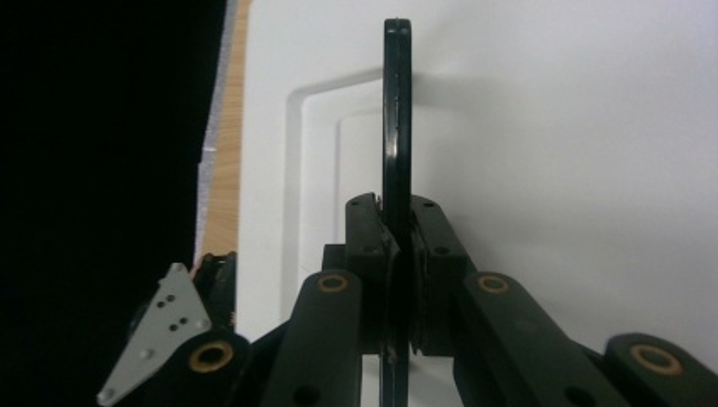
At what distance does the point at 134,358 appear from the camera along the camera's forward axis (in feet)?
0.749

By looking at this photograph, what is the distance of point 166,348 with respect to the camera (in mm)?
233

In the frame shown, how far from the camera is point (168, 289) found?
10.28 inches

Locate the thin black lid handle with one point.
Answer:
[395, 102]

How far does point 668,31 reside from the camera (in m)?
0.135

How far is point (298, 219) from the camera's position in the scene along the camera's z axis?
0.740ft

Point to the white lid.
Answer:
(551, 170)

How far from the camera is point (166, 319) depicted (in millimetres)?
246

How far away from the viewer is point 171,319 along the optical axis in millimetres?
246
